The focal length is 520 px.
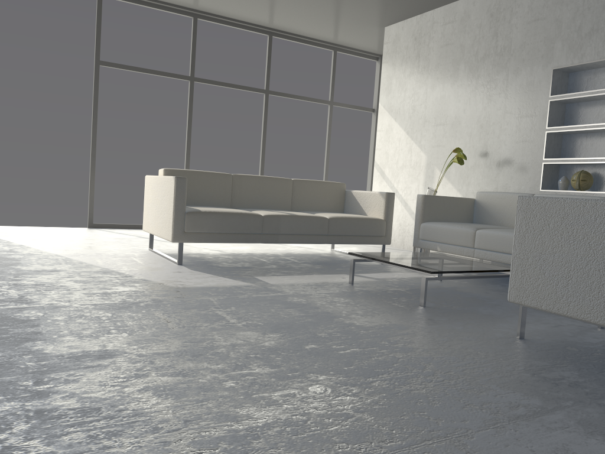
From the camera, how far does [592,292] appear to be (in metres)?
1.85

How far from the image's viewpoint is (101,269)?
3.15 meters

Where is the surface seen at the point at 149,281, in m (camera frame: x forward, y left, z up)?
(2.88, 0.84, -0.30)

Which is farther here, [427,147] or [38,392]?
[427,147]

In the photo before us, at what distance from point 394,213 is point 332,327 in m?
3.83

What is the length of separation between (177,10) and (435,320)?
4887mm

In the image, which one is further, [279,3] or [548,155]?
[279,3]

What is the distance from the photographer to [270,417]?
4.17 feet

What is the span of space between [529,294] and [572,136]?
2762 millimetres

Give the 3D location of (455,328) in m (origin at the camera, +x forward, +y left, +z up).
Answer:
(2.29, -0.67, -0.44)

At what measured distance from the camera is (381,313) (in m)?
2.49

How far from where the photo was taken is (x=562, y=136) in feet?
14.3

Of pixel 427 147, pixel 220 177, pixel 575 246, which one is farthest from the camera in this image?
pixel 427 147

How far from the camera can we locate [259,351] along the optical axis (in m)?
1.78

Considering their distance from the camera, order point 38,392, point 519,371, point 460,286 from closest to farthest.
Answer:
point 38,392
point 519,371
point 460,286

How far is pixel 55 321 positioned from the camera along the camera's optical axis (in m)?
1.97

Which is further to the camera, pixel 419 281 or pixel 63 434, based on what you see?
pixel 419 281

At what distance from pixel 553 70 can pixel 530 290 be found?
285 centimetres

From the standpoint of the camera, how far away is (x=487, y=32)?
4781 mm

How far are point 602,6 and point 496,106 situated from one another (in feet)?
3.57

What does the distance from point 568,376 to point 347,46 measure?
5.97 meters

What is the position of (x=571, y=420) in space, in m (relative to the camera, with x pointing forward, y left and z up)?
(1.37, -0.70, -0.51)

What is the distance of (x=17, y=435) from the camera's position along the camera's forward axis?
110 centimetres
